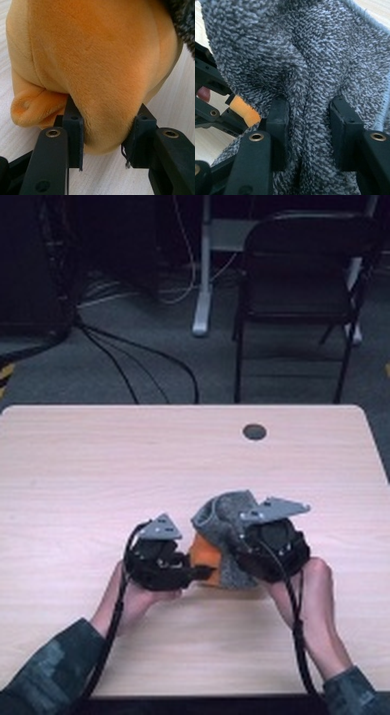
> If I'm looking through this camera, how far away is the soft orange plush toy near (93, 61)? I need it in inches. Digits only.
2.9
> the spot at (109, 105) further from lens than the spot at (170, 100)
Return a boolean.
False
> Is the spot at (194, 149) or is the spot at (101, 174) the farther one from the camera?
spot at (101, 174)
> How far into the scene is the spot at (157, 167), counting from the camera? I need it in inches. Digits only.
3.0
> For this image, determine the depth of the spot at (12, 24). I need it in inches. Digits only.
3.2
